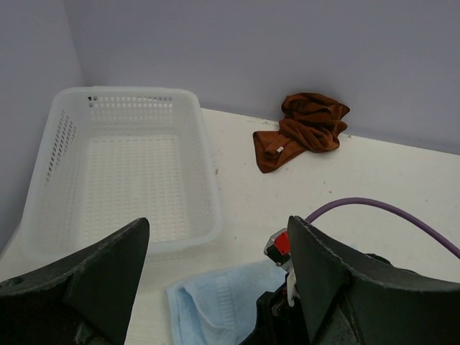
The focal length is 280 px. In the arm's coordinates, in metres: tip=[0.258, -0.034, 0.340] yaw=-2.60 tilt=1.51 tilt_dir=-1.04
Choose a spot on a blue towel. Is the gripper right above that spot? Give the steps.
Blue towel: pixel (211, 305)
Where the gripper would land: (190, 331)
Error right in the image ≈ 0.030 m
Error up in the image ≈ 0.036 m
Image right, in the arm's axes = (cos(yaw), sin(yaw)) = (cos(-2.60), sin(-2.60)) = (-0.857, -0.516)
Image up, in the arm's axes = (-sin(yaw), cos(yaw)) = (0.516, -0.857)
Move = error right · image right + error up · image up = 0.030 · (-0.857, -0.516) + 0.036 · (0.516, -0.857) = (-0.007, -0.046) m
Target = tip + move = (0.258, -0.034) + (-0.007, -0.046) = (0.251, -0.080) m
Length of the move = √((-0.007)² + (-0.046)²) = 0.047 m
Lined up (within 0.02 m)? 0.047 ≥ 0.02, so no
